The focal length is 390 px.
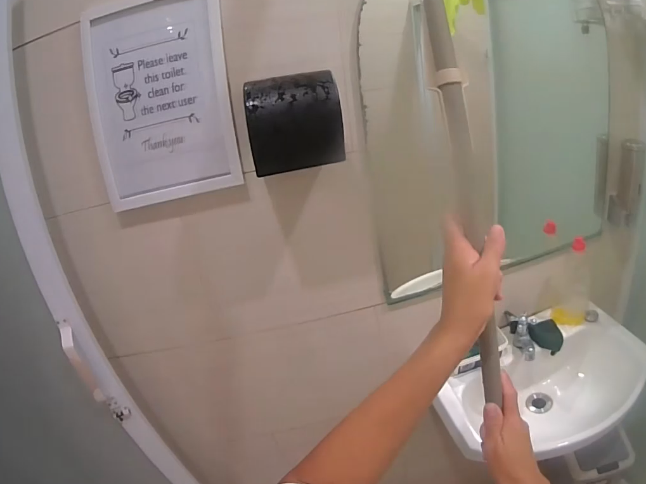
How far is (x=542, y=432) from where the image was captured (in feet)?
2.36

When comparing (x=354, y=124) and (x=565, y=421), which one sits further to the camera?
(x=565, y=421)

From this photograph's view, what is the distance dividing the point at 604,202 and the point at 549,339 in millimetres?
365

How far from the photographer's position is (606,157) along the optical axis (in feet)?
2.38

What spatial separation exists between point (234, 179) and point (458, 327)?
0.41 metres

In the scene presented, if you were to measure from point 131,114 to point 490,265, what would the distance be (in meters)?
0.55

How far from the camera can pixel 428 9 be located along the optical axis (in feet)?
1.13

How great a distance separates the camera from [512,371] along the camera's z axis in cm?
78.7

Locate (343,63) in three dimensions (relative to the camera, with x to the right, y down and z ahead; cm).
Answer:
(2.3, -27.5, 56.2)

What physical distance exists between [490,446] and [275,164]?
429 millimetres

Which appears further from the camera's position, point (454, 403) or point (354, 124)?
point (454, 403)

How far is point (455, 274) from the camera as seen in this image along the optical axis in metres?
0.36

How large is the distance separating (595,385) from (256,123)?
0.86 meters

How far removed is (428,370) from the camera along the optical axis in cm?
34.8

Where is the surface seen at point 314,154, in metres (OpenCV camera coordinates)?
(-0.013, -0.110, 0.492)

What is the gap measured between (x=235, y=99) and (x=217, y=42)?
94 mm

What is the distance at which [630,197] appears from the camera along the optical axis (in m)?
0.71

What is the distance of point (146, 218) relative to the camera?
61.8 centimetres

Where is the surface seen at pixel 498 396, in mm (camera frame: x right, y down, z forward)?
(190, 185, 394)

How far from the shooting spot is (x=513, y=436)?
0.37 meters
